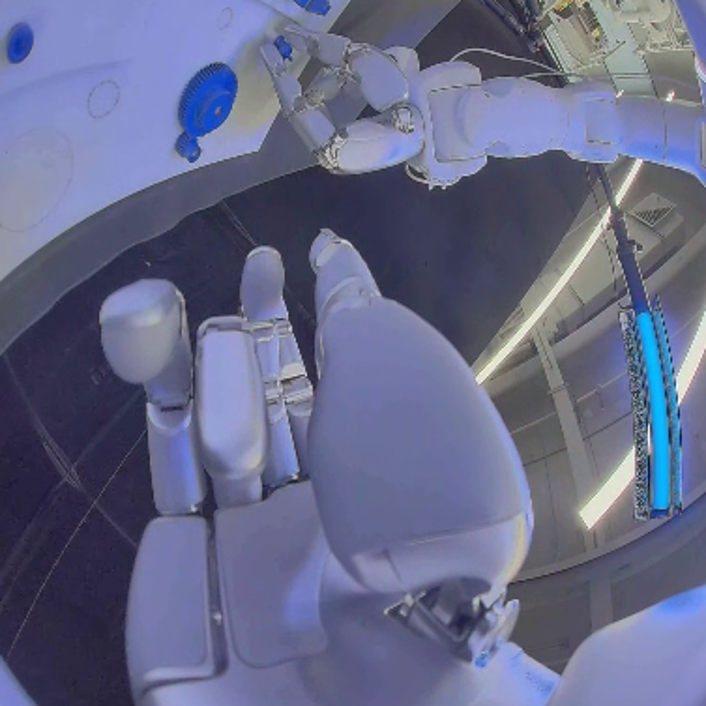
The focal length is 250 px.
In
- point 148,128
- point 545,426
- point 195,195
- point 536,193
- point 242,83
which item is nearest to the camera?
point 148,128

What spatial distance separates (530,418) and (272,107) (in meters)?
2.811

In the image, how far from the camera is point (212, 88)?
0.143 metres

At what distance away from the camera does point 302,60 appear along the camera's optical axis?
0.725ft

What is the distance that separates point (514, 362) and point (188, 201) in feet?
10.295

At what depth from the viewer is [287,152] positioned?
0.417 metres

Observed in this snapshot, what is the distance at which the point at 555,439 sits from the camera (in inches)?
73.33

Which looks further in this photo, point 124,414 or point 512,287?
point 512,287

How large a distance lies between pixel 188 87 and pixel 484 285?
1.173 m

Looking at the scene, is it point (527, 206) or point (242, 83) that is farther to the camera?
point (527, 206)

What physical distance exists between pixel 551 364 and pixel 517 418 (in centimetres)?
63.4

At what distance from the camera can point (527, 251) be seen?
0.953 m

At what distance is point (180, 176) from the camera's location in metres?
0.213

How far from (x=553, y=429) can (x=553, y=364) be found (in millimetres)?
496

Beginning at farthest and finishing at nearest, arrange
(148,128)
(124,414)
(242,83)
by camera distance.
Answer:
(124,414), (242,83), (148,128)

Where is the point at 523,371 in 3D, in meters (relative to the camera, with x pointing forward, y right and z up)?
(2.405, 1.859, -0.194)

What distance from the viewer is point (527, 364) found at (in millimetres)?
2375

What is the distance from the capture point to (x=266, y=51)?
15.9 centimetres

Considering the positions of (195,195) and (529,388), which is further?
(529,388)

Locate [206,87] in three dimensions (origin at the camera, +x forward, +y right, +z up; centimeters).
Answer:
(13.8, -12.0, 17.3)

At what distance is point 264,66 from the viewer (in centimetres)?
18.5

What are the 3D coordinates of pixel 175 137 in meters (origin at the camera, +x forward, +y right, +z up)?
(0.163, -0.166, 0.158)

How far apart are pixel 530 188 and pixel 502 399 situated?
2.278 meters
